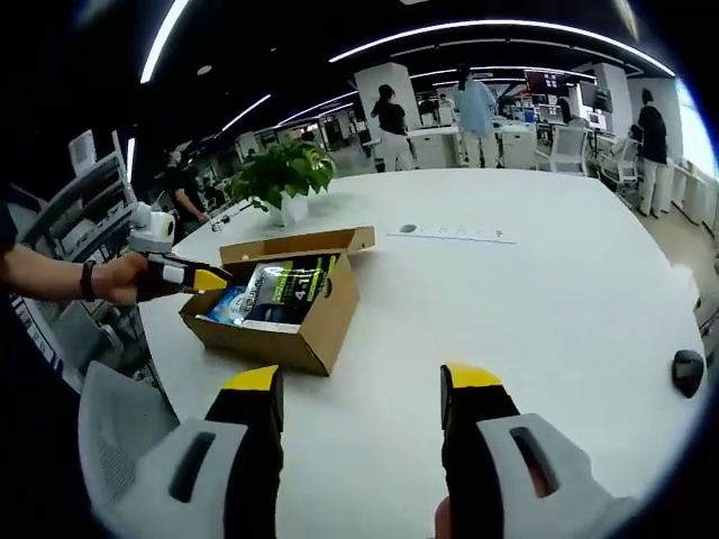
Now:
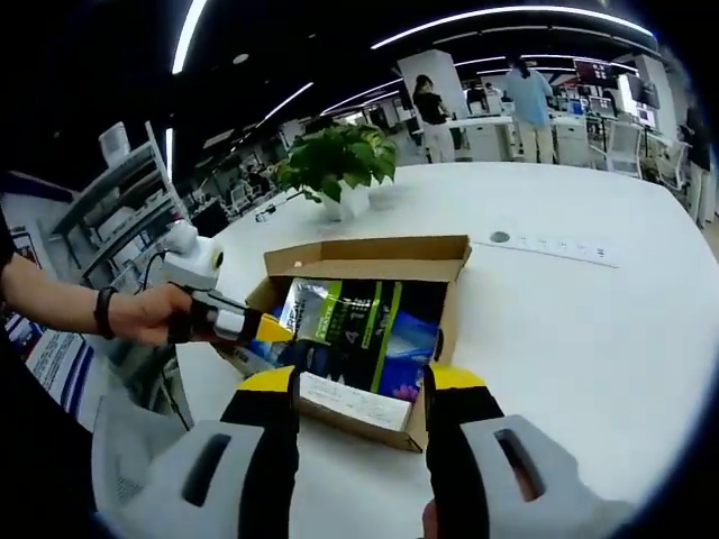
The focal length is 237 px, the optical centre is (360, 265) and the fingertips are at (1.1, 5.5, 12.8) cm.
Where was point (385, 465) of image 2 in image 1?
[303, 388]
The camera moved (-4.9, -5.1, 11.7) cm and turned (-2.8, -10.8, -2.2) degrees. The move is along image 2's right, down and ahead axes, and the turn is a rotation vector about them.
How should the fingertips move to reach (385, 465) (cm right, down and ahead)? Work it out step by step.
Same point in image 1: (303, 388)
Lens distortion: too large to triangulate
Depth by eye ~ 16.7 cm
Right of the camera ~ 2.5 cm
Down from the camera ~ 19.4 cm
Offset = (right, down, depth) - fingertips = (2.5, 19.4, 16.7) - (1.1, 5.5, 12.8) = (1.4, 13.9, 3.9) cm
Would the fingertips close on that exact spot? no
